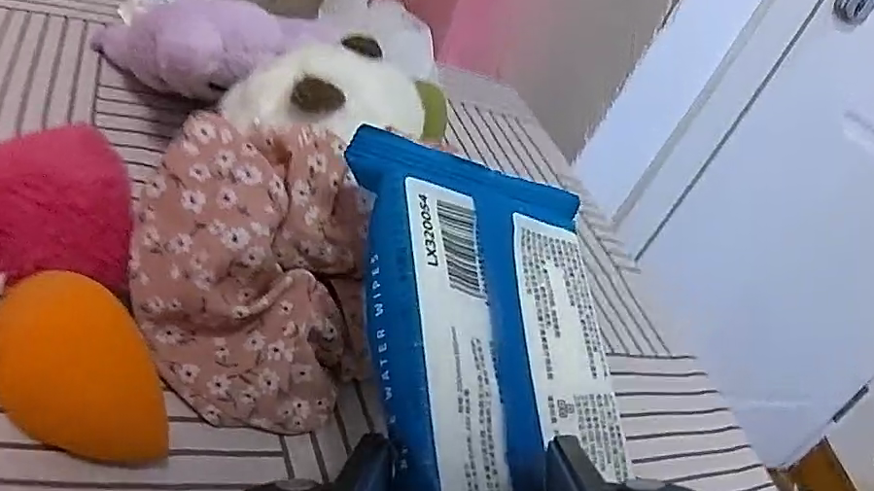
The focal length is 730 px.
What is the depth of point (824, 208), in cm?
84.2
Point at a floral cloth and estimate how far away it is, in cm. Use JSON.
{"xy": [247, 234], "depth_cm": 17.9}
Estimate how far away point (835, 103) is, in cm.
71.5
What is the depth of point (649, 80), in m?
0.633
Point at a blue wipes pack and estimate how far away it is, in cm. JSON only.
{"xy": [479, 313], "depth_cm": 17.5}
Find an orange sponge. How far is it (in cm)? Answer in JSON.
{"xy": [68, 362], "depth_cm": 14.6}
